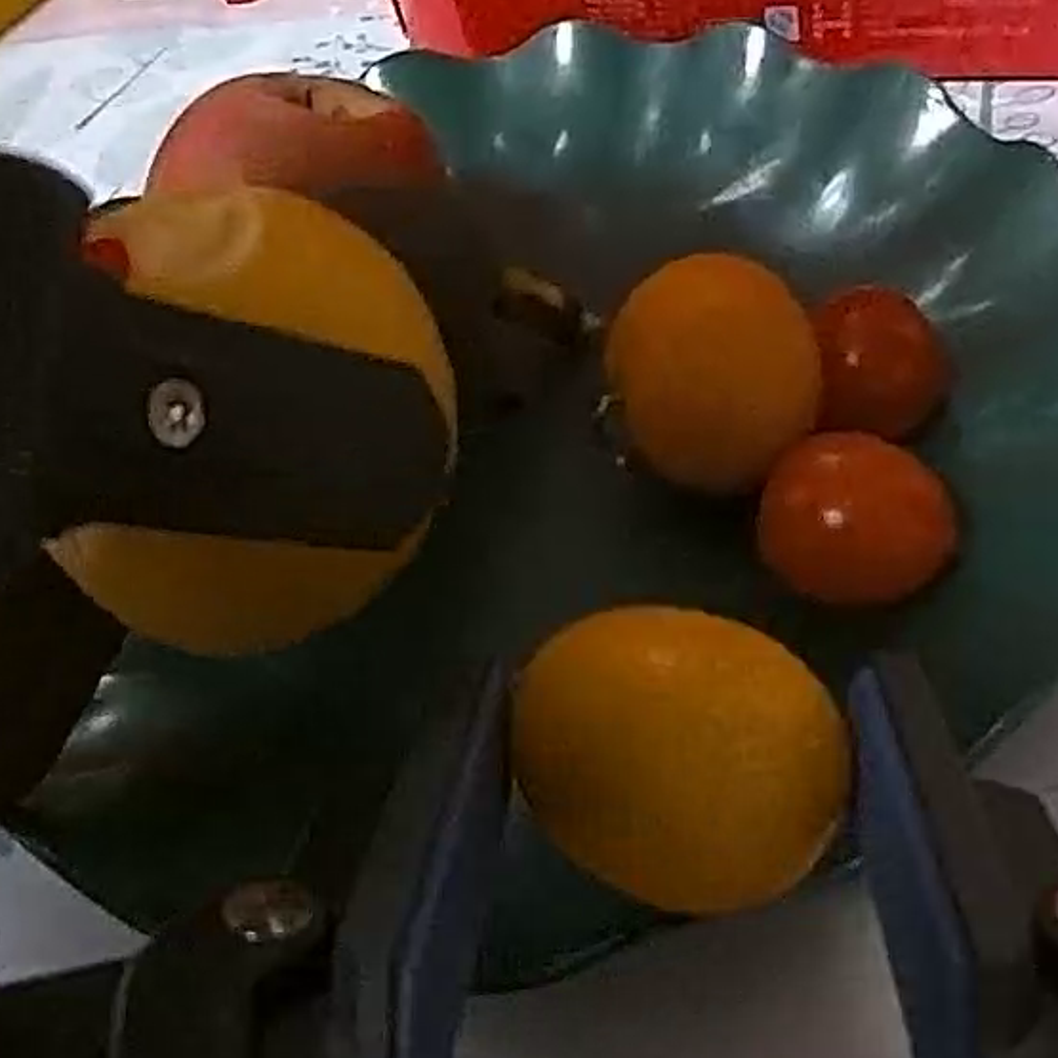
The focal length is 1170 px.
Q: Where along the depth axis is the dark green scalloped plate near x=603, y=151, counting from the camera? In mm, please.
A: Around 287 millimetres
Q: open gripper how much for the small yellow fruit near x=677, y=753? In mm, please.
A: Around 36 millimetres
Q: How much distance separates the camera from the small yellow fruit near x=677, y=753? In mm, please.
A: Around 107 millimetres
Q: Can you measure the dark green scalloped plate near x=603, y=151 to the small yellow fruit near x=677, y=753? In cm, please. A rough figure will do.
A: Around 20 centimetres
